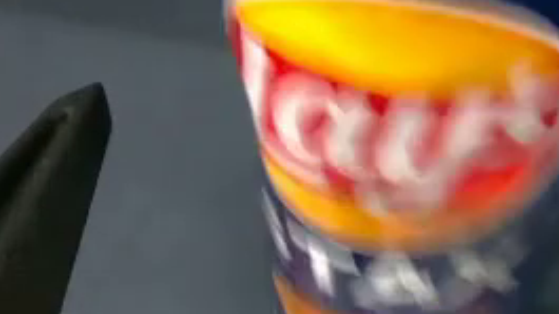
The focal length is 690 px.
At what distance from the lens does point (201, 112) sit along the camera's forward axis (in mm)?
292

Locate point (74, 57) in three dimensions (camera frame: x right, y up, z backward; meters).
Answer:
(-0.090, 0.044, -0.316)

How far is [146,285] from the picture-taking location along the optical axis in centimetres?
24.5

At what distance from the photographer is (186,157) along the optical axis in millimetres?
279

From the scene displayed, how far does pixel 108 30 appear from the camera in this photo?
0.326m

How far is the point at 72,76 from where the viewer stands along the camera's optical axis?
1.012 feet

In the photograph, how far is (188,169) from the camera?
0.903 feet

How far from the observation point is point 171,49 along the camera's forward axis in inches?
12.46

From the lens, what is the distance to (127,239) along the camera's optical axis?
257 millimetres

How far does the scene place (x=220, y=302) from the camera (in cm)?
23.9

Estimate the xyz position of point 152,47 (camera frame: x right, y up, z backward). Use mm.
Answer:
(-56, 50, -317)
